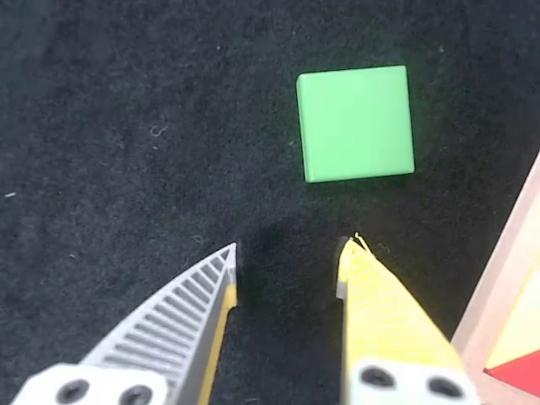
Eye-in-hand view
The green square at pixel 353,121 measures 3.6 cm across.
